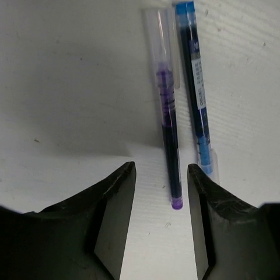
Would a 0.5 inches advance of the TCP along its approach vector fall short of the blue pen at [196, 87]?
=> Yes.
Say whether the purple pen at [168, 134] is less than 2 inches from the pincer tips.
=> Yes.
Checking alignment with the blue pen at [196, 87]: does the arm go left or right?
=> right
